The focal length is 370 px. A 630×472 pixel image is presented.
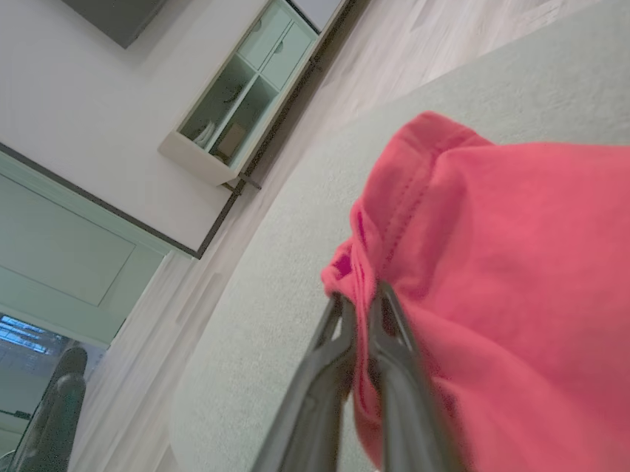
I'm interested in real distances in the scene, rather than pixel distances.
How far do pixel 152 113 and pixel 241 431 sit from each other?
7.255 ft

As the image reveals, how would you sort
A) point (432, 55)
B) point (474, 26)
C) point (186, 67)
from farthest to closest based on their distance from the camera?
1. point (186, 67)
2. point (432, 55)
3. point (474, 26)

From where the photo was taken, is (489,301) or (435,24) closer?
(489,301)

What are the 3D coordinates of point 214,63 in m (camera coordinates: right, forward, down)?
(-0.582, 2.279, -1.009)

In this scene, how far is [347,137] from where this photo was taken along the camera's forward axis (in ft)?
1.737

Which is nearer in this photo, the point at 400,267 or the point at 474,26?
the point at 400,267

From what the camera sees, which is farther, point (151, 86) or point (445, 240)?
point (151, 86)

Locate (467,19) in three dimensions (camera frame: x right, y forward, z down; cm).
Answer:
(56.3, 133.3, -80.2)

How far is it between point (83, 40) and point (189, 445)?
2.279 meters

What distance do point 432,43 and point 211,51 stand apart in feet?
4.579

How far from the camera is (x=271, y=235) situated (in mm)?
553

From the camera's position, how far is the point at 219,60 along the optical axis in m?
2.290

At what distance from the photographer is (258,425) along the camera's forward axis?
11.71 inches

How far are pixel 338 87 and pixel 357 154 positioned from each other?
1920 millimetres

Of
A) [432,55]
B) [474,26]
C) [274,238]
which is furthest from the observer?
[432,55]

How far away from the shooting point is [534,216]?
0.115 meters

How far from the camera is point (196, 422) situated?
41.1 cm

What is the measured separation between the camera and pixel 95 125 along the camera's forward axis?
203.3 centimetres

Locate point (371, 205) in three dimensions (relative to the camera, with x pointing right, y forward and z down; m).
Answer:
(0.020, 0.126, -0.010)

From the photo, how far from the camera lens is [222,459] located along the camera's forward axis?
0.322 m

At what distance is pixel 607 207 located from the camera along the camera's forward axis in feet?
0.337

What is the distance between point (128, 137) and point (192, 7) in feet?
2.744

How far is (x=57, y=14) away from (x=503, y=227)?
2429mm
